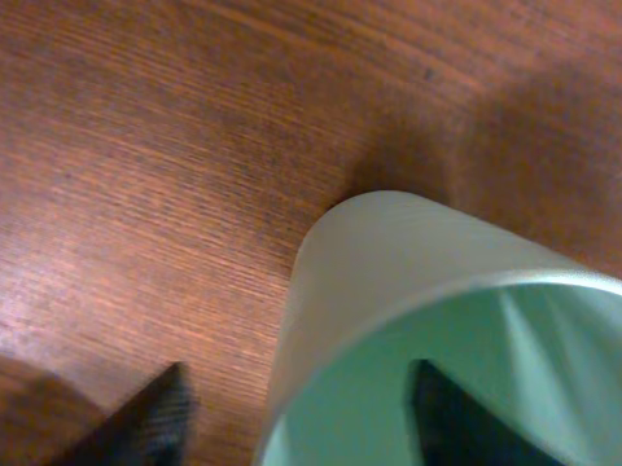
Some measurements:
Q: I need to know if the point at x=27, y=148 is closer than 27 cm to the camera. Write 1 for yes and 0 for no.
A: 1
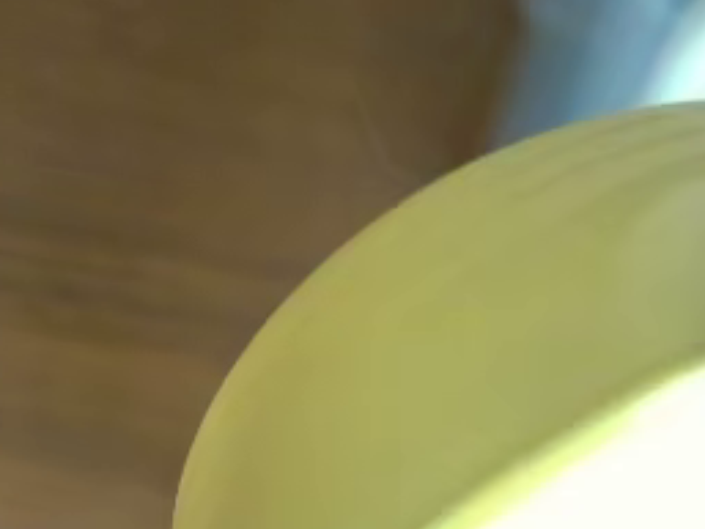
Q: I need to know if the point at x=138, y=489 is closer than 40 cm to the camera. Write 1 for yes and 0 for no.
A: 1
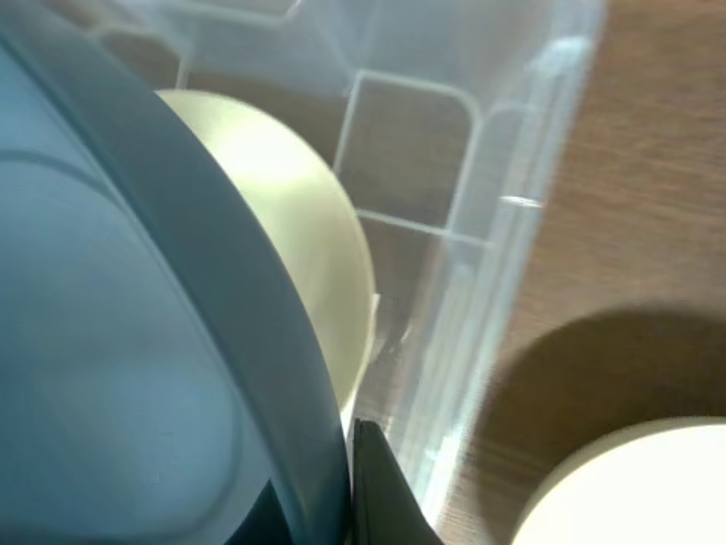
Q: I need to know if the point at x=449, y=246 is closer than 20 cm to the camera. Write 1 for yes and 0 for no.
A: 0
